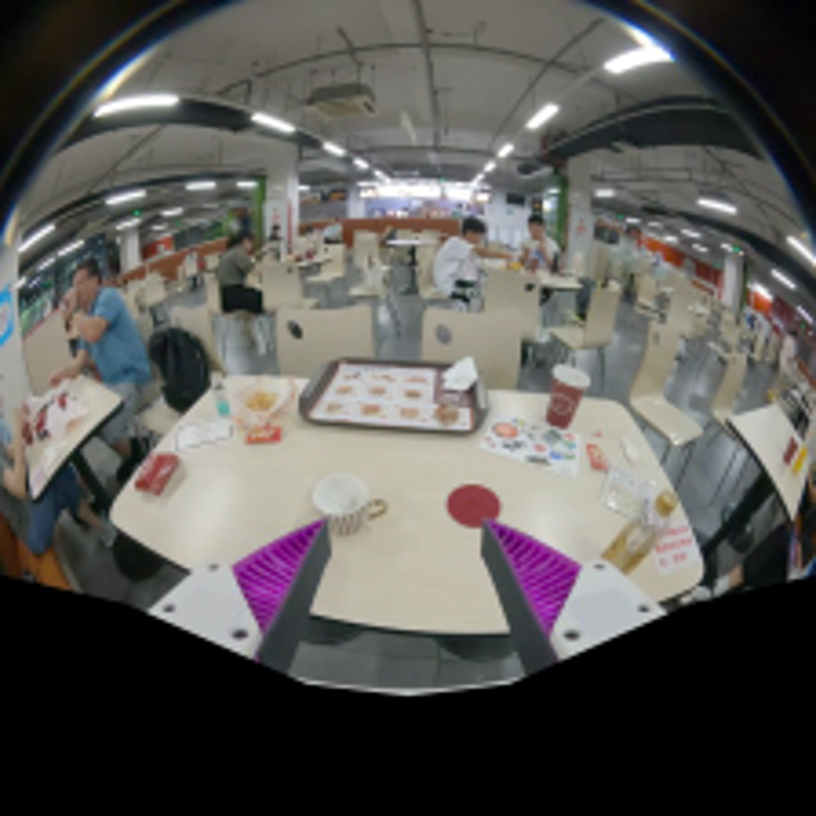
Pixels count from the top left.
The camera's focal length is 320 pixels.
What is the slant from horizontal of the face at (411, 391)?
2°
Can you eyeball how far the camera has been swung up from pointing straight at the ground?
56°
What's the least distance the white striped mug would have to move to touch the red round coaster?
4in
